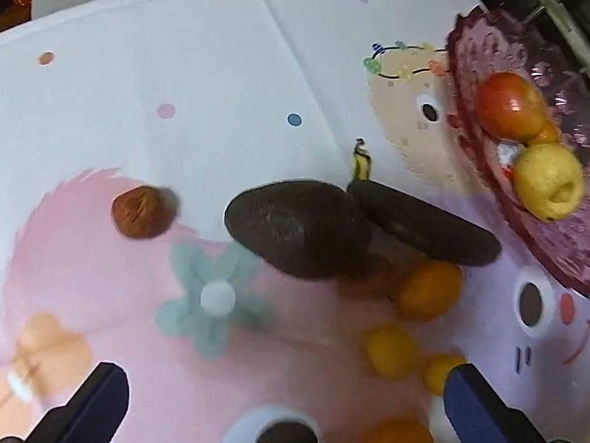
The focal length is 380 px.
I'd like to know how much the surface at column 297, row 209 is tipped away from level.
17°
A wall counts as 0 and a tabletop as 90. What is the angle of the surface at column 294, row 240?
55°
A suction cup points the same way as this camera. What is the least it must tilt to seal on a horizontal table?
23°
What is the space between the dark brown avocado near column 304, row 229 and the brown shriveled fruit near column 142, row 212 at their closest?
33 mm
